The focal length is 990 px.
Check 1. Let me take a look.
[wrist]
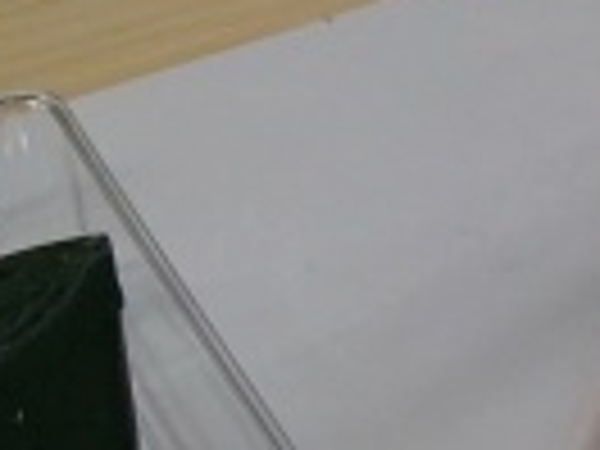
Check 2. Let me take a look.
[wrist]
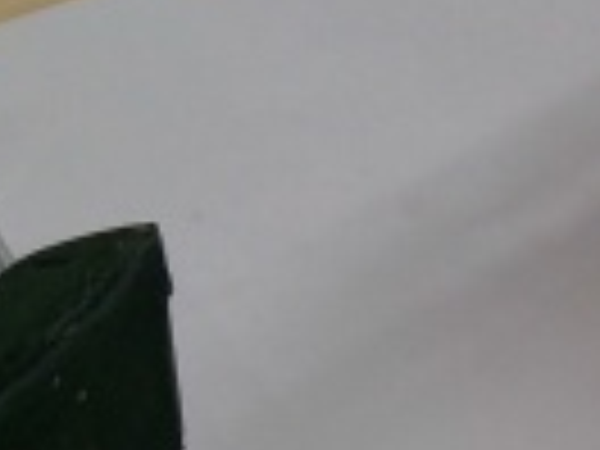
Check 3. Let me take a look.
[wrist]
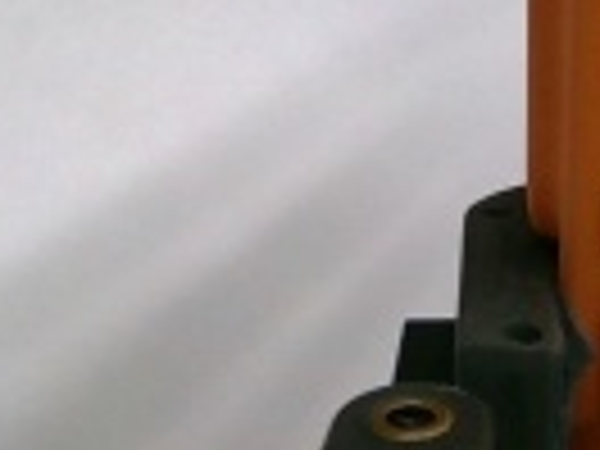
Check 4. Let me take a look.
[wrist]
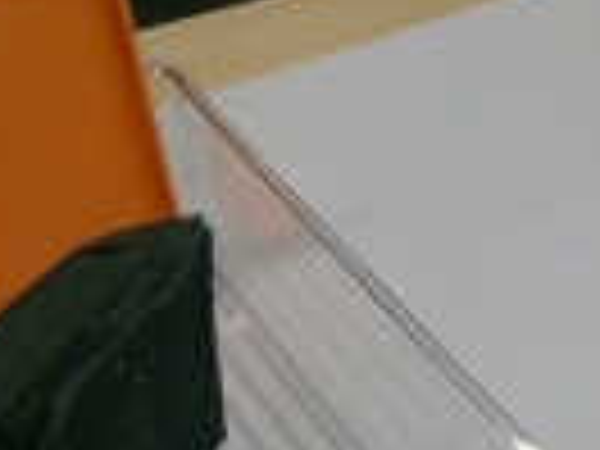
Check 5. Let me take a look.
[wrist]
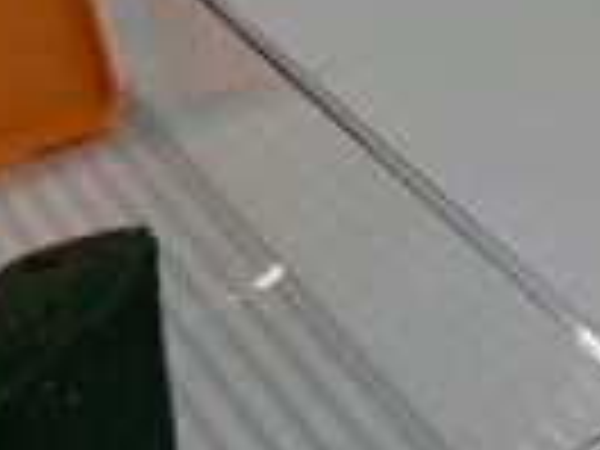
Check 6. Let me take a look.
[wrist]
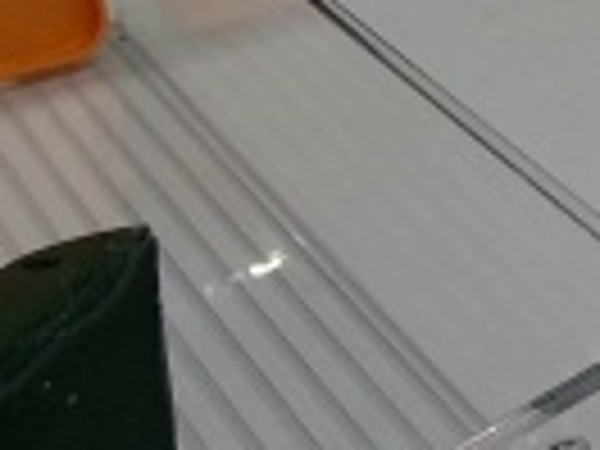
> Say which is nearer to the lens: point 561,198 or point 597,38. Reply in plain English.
Point 561,198 is closer.
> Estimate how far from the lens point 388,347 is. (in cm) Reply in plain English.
Roughly 24.2cm.
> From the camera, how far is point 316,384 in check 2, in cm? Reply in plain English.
I'd say 27.2cm.
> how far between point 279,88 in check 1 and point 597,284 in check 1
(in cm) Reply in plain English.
Approximately 14.2cm.
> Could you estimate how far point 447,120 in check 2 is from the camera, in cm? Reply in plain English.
The depth is 33.9cm.
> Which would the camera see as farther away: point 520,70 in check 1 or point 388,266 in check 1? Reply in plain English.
Point 520,70 in check 1 lies farther out.
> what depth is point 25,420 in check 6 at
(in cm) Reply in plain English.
Approximately 7.6cm.
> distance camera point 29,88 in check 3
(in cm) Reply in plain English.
Looks like 33.0cm.
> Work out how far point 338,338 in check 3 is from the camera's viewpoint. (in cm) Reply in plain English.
It's about 30.2cm away.
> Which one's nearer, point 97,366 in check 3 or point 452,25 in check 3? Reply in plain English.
That would be point 97,366 in check 3.
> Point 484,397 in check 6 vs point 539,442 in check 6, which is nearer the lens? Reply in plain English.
Point 539,442 in check 6 is nearer the lens.
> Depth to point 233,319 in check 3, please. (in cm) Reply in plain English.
29.4cm.
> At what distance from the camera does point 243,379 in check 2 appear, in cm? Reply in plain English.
27.3cm or so.
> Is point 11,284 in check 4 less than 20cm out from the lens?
No.
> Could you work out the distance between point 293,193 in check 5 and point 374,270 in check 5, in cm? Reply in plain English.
I'd say 4.4cm.
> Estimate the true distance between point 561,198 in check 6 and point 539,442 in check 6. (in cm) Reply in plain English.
Around 5.0cm.
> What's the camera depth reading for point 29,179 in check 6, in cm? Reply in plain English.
Close to 29.4cm.
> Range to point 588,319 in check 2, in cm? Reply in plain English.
Estimated at 28.4cm.
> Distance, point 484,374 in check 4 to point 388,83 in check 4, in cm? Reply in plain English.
Around 18.5cm, point to point.
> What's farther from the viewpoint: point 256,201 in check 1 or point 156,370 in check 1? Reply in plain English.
Looks like point 256,201 in check 1.
